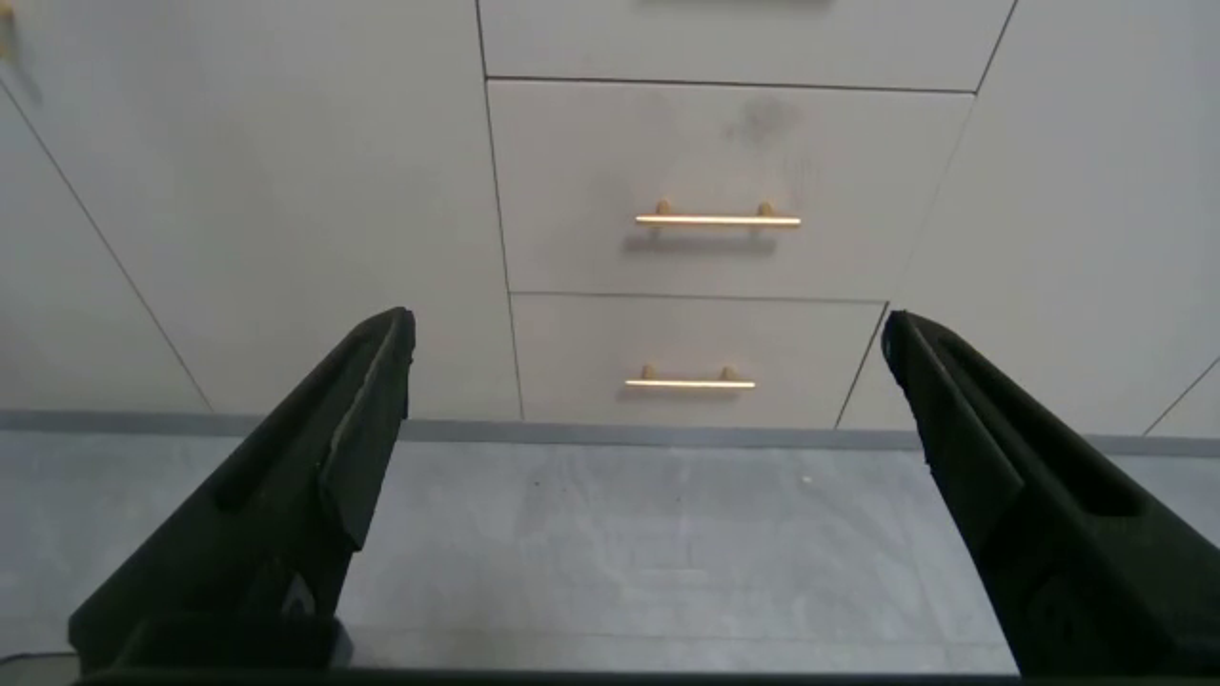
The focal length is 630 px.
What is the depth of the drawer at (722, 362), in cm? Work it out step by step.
Actual size ≈ 43.0 cm
Edges: (519, 357), (859, 366)
Apparent size = √((859 - 519)² + (366 - 357)²) = 340 px
Depth = focal length · actual size / apparent size = 630 · 43.0 / 340 = 79.7 cm
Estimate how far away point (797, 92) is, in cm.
54.7
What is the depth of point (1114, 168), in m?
0.609
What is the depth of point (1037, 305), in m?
0.733
